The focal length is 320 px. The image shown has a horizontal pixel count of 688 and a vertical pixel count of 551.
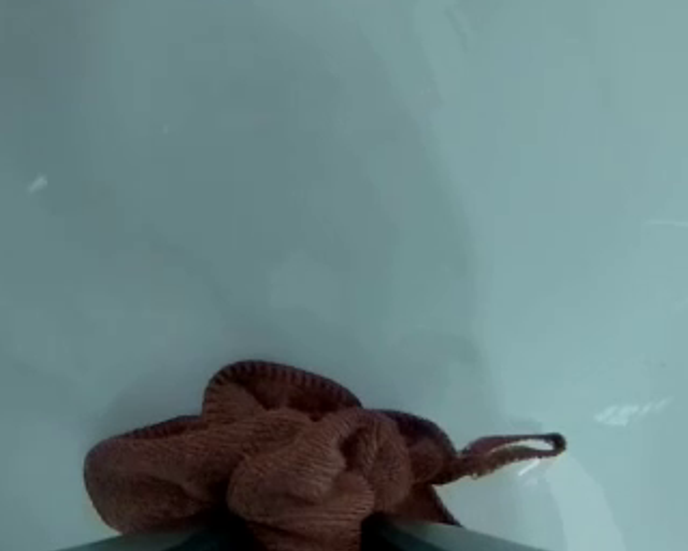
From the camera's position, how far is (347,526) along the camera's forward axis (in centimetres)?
6.9

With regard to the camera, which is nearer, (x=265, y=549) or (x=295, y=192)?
(x=265, y=549)

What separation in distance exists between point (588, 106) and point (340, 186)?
128 millimetres

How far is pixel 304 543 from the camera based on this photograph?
0.216ft

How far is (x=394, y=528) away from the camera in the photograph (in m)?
0.07

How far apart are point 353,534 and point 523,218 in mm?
130

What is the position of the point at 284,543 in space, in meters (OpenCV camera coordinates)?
(-0.015, 0.069, 0.066)

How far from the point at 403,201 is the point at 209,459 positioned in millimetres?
110

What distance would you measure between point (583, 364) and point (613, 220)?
0.07 metres

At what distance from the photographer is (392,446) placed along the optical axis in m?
0.09

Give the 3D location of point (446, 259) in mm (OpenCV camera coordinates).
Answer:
(39, -7, 125)

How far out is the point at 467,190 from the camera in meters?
0.13

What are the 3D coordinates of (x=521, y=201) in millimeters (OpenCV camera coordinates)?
(72, -32, 128)

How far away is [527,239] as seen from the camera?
0.417 feet

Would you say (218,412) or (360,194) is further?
(360,194)

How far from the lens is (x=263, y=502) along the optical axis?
0.07m

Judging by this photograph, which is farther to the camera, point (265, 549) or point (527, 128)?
point (527, 128)

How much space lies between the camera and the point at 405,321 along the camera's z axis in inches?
4.84

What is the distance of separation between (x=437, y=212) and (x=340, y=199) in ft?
0.12

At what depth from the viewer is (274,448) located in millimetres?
77

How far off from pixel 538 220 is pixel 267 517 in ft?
0.48
